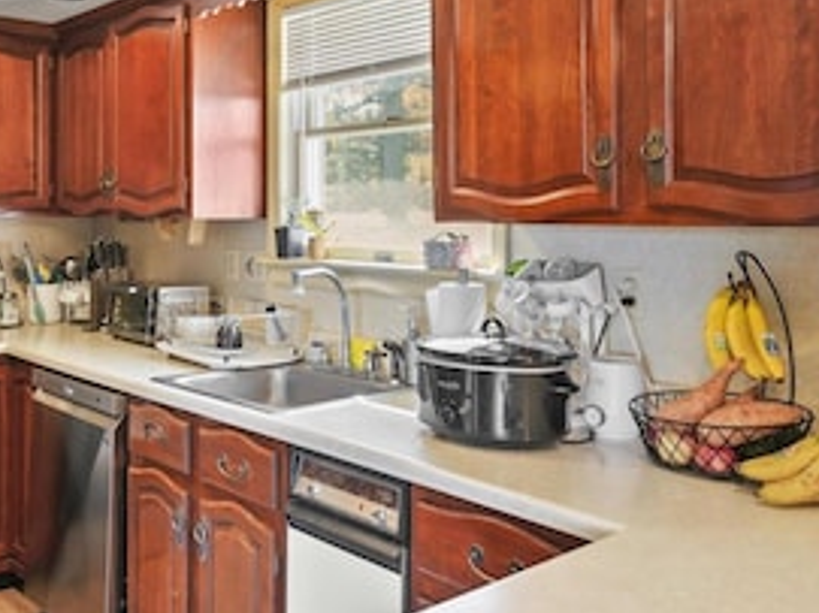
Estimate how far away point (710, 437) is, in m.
1.679
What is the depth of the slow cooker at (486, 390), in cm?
187.8
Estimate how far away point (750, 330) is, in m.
1.879
